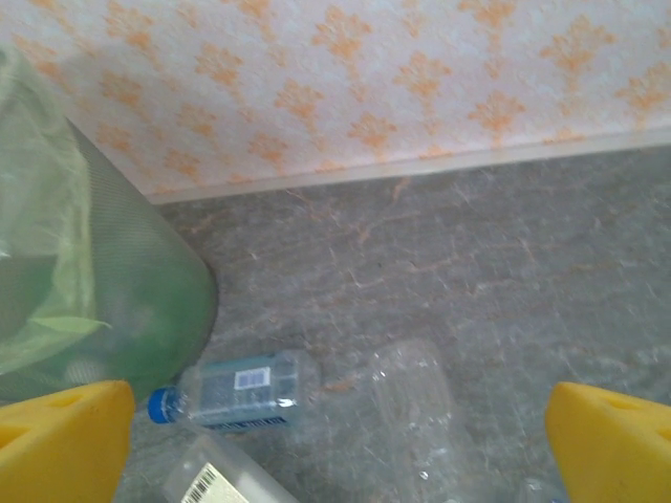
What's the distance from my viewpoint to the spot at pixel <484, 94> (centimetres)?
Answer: ~43.5cm
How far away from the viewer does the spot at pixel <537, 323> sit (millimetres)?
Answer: ~352mm
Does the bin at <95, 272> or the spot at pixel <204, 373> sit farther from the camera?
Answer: The spot at pixel <204, 373>
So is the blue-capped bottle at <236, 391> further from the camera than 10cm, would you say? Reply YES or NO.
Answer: YES
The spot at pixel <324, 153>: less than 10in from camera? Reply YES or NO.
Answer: NO
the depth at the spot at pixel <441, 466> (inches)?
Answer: ~11.2in
